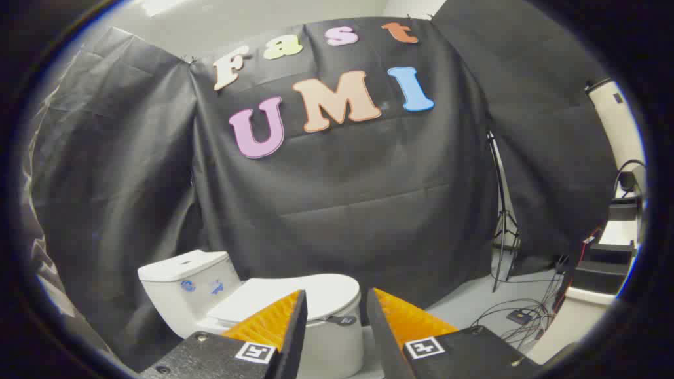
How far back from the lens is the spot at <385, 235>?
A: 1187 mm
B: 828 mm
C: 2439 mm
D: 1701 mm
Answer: B
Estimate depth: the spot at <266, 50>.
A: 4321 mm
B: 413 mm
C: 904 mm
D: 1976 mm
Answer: C
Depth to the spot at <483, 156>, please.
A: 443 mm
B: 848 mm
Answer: B
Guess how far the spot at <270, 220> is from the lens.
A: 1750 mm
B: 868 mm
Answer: B
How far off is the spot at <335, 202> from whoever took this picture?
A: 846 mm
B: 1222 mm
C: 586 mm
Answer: A
